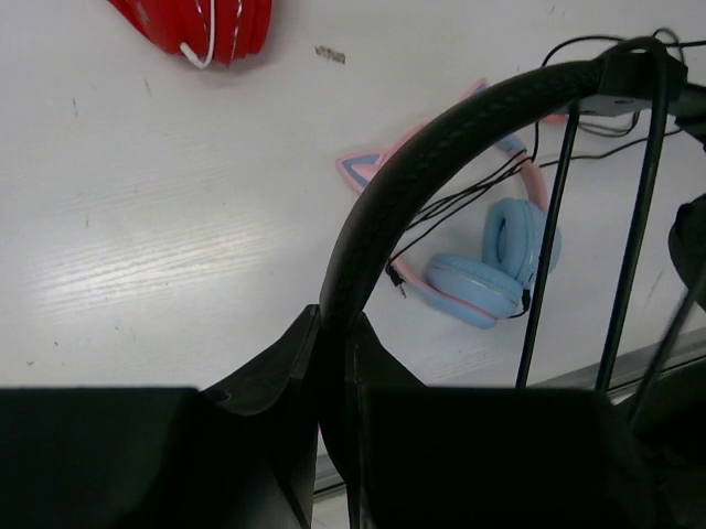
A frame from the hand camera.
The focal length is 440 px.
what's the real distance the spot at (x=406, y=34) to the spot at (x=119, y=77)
Somewhere around 11.0 inches.

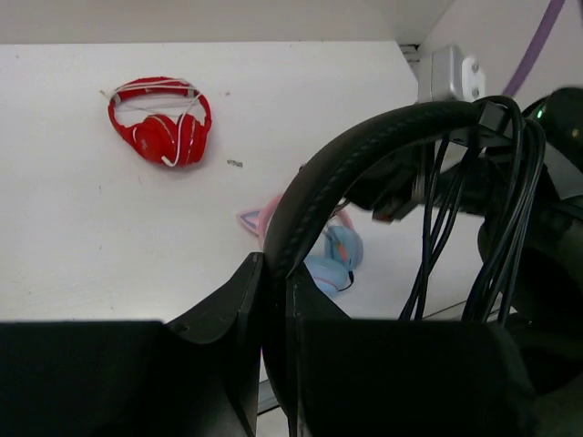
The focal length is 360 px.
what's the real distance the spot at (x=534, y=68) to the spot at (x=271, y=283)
Somewhere around 36.0 inches.

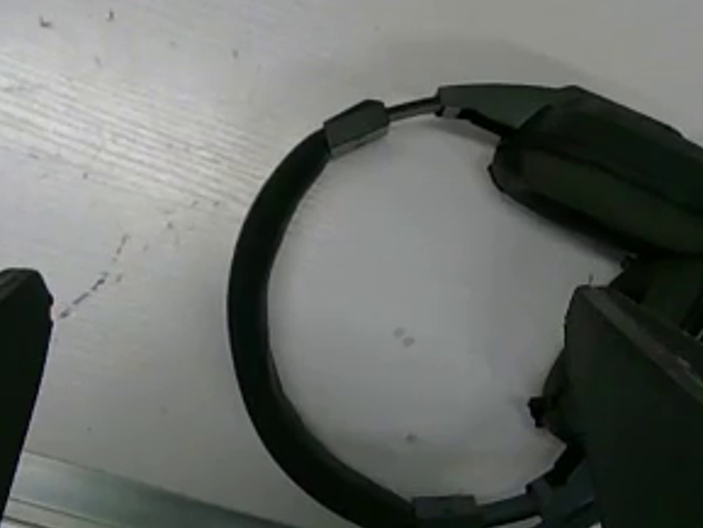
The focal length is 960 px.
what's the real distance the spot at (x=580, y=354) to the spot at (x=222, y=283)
Somewhere around 10.0 inches.

